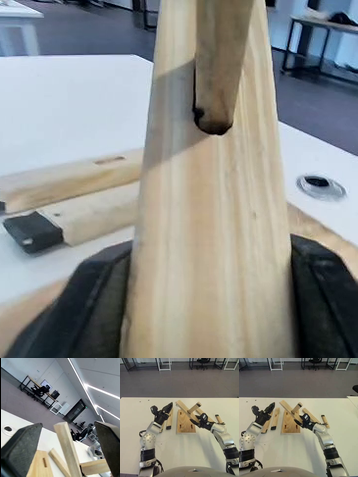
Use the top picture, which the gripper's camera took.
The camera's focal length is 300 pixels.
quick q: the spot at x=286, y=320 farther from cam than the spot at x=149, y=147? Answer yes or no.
No.
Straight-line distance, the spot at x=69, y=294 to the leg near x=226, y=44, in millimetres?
61mm.
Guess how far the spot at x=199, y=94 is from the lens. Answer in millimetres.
80mm.
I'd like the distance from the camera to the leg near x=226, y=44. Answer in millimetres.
64mm.
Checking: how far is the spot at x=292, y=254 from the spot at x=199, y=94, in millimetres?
49mm.
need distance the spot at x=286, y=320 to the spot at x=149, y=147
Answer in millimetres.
60mm.
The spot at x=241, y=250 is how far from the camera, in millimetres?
73mm.
